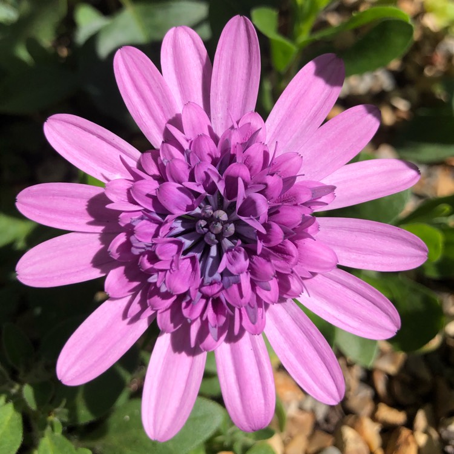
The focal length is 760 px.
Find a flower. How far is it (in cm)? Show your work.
Location: (220, 228)
Edges: (174, 434), (250, 22)
Apparent size = sqrt((250 - 174)^2 + (434 - 22)^2) = 419 px
Real size: about 6.4 cm
Depth = focal length * real size / apparent size = 760 * 6.4 / 419 = 11.6 cm
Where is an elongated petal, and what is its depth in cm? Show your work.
Location: (235, 74)
Edges: (221, 133), (243, 17)
Apparent size = sqrt((243 - 221)^2 + (133 - 17)^2) = 118 px
Real size: about 1.8 cm
Depth = focal length * real size / apparent size = 760 * 1.8 / 118 = 11.6 cm
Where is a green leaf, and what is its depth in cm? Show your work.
Location: (360, 22)
Edges: (298, 43), (402, 11)
Apparent size = sqrt((402 - 298)^2 + (43 - 11)^2) = 109 px
Real size: about 2.0 cm
Depth = focal length * real size / apparent size = 760 * 2.0 / 109 = 13.9 cm
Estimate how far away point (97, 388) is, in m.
0.138
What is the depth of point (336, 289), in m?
0.120
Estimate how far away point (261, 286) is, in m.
0.114
